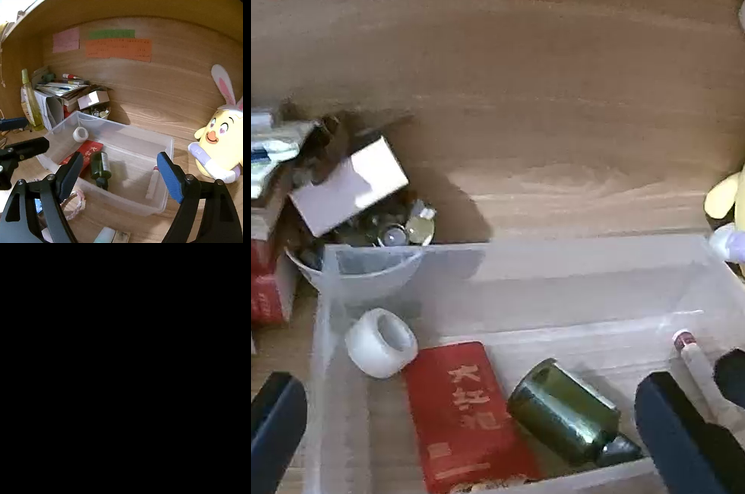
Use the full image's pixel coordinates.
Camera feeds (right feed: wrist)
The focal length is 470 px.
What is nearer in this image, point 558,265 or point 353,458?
point 353,458

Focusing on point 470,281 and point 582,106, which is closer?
point 470,281

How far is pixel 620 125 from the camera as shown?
38.2cm

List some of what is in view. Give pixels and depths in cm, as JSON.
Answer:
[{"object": "white tape roll", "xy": [381, 341], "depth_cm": 25.6}, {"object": "white tube", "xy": [697, 370], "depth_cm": 29.6}, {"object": "dark green bottle", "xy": [567, 419], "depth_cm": 22.8}, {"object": "red packet", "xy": [464, 423], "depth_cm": 24.4}]

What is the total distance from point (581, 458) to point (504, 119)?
25.2 centimetres

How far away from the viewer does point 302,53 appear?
0.293 m

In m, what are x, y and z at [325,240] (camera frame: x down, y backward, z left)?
(-0.005, -0.295, 0.114)

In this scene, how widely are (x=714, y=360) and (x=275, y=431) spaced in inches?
11.66

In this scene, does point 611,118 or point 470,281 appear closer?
point 470,281

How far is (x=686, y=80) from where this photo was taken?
36.8 centimetres

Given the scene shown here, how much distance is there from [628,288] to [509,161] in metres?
0.141

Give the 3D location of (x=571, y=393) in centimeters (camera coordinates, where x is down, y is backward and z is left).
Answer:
(7.6, -23.5, -3.9)

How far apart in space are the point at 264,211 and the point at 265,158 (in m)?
0.037

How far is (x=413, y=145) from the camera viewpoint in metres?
0.354

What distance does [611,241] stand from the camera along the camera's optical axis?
0.988 ft

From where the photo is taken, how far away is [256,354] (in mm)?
283

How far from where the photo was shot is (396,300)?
292mm

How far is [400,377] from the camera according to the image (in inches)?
11.09
